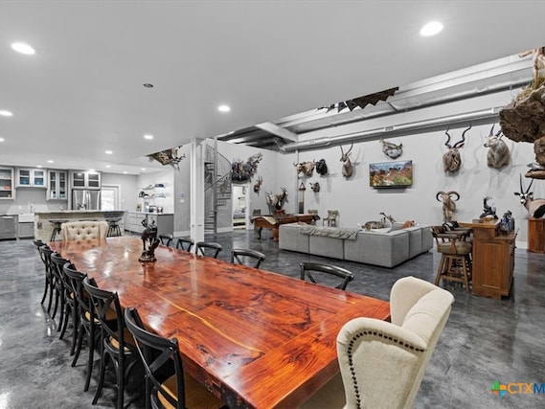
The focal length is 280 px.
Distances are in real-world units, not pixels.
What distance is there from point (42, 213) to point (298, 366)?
9.03 metres

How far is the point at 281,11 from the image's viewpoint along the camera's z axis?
1821mm

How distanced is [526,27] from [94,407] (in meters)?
3.85

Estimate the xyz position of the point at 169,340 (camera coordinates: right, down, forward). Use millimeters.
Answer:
(-377, 494, 1012)

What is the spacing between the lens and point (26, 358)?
2.27 meters

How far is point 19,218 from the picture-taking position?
870 centimetres

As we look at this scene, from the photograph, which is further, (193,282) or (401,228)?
(401,228)

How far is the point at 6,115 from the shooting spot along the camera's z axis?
3.93 meters

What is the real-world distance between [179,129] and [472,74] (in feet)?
22.9

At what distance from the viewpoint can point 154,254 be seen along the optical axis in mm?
3078

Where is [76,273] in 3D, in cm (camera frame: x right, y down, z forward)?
(-138, 48, 194)

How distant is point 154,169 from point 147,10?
9.51m

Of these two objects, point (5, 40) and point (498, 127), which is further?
point (498, 127)

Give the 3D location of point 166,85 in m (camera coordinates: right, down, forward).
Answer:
(-1.15, -1.28, 3.00)

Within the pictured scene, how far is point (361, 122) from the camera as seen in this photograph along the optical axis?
1025cm

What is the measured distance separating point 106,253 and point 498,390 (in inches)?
147

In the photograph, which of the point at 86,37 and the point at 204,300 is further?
the point at 86,37

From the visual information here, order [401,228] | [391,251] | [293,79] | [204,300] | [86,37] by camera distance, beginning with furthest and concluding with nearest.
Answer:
[401,228]
[391,251]
[293,79]
[86,37]
[204,300]

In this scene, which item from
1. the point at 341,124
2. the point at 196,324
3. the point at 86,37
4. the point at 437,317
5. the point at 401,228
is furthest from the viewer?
the point at 341,124

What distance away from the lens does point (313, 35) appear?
2.10 meters

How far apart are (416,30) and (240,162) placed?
31.3 ft

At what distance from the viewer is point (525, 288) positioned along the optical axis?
4.12 m

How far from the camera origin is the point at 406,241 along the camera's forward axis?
5.82m
